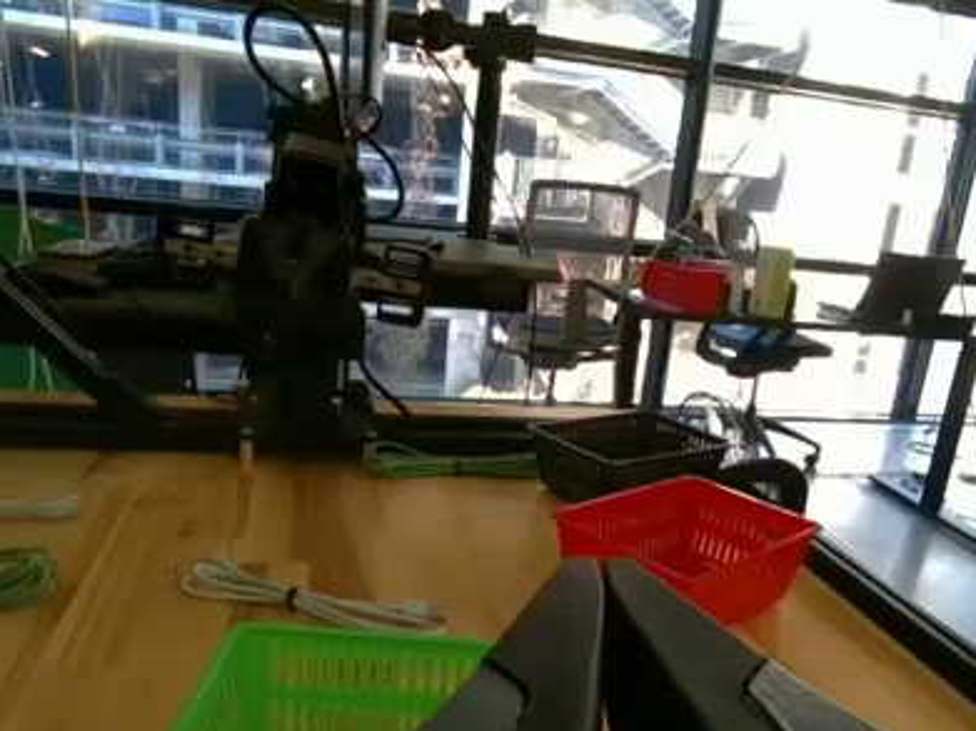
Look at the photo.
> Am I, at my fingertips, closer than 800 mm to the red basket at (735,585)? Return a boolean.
true
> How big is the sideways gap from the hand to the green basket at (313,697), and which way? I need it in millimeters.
Approximately 108 mm to the left.
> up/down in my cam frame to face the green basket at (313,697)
Go down.
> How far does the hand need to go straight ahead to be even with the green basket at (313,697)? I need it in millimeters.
203 mm more.
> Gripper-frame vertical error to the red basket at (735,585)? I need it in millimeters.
You'd move 185 mm down.
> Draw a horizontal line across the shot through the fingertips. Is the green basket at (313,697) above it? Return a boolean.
False.
